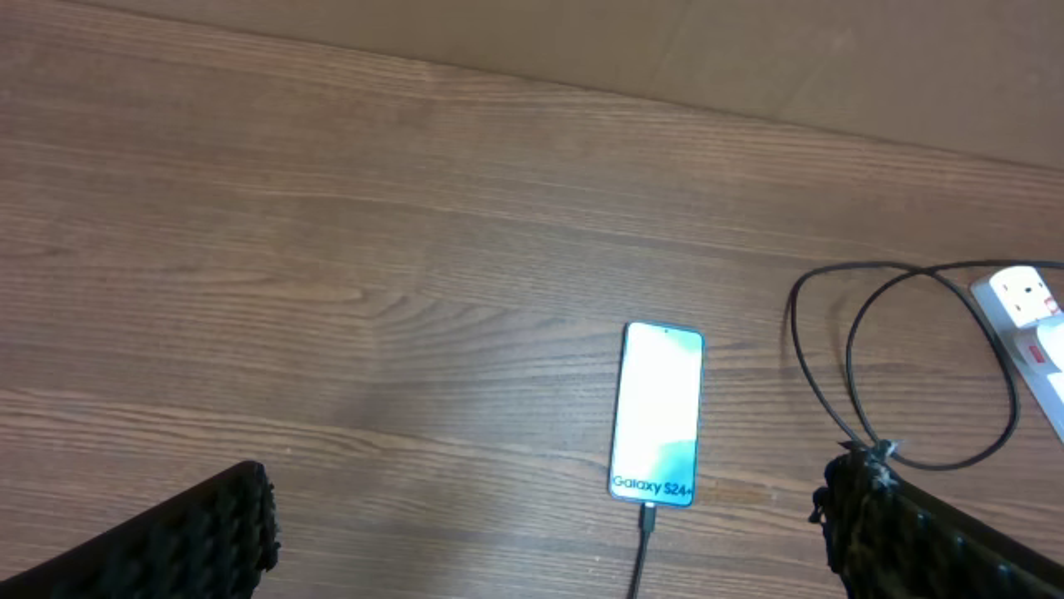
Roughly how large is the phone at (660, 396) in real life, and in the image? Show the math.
Physical size ≈ 15.9 cm
Opposite edges: (650, 502), (668, 325)
Apparent size = √((668 - 650)² + (502 - 325)²) = 178 px
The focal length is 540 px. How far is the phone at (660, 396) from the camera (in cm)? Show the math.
Depth = focal length × physical size / apparent size = 540 × 15.9 / 178 = 48.2 cm
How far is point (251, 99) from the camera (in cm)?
53.1
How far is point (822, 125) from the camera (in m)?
0.598
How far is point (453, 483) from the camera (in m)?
0.457
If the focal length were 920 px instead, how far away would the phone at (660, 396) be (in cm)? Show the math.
Depth = focal length × physical size / apparent size = 920 × 15.9 / 178 = 82.2 cm
